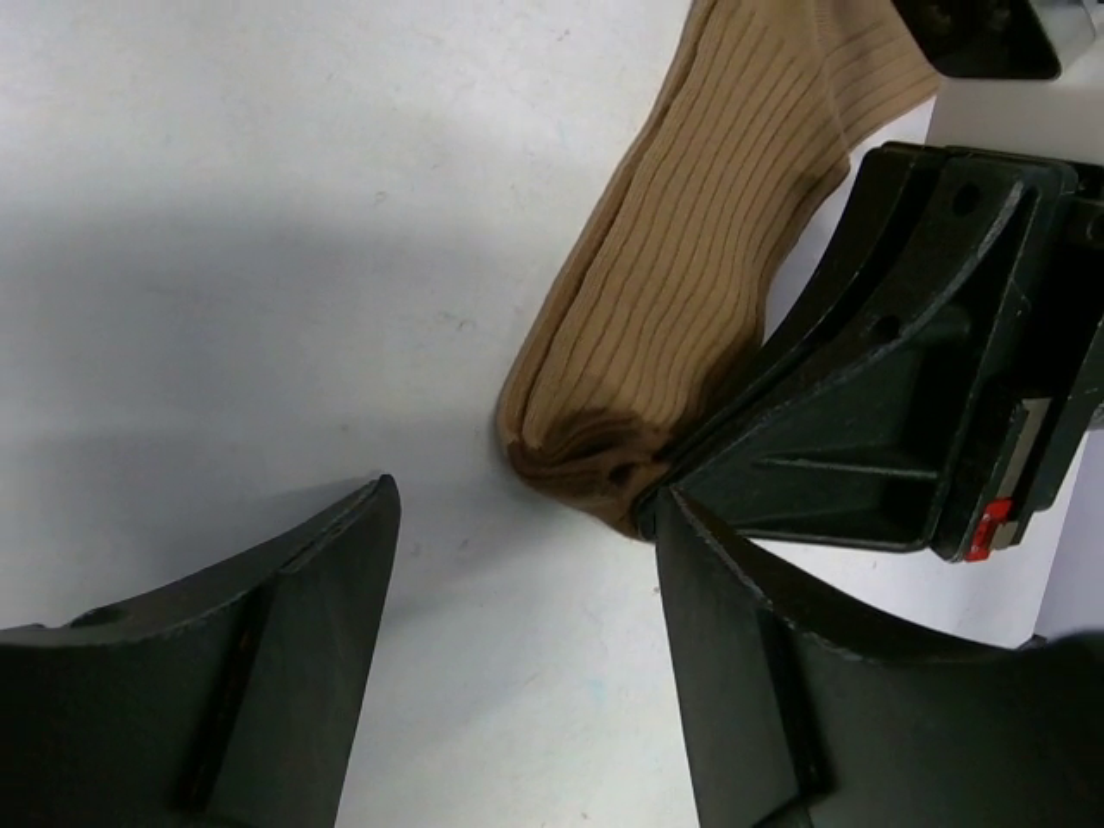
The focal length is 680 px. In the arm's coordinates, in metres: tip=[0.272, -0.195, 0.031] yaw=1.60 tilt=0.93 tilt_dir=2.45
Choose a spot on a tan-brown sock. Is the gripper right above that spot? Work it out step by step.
Tan-brown sock: pixel (777, 85)
Where the gripper would land: (463, 473)
Error right in the image ≈ 0.105 m
Error up in the image ≈ 0.103 m
Image right, in the arm's axes = (cos(yaw), sin(yaw)) = (cos(1.60), sin(1.60)) = (-0.029, 1.000)
Image up, in the arm's axes = (-sin(yaw), cos(yaw)) = (-1.000, -0.029)
Move = error right · image right + error up · image up = 0.105 · (-0.029, 1.000) + 0.103 · (-1.000, -0.029) = (-0.106, 0.102) m
Goal = tip + move = (0.272, -0.195) + (-0.106, 0.102) = (0.166, -0.093) m
Length of the move = √((-0.106)² + 0.102²) = 0.147 m
Lined up (within 0.02 m)? 0.147 ≥ 0.02, so no
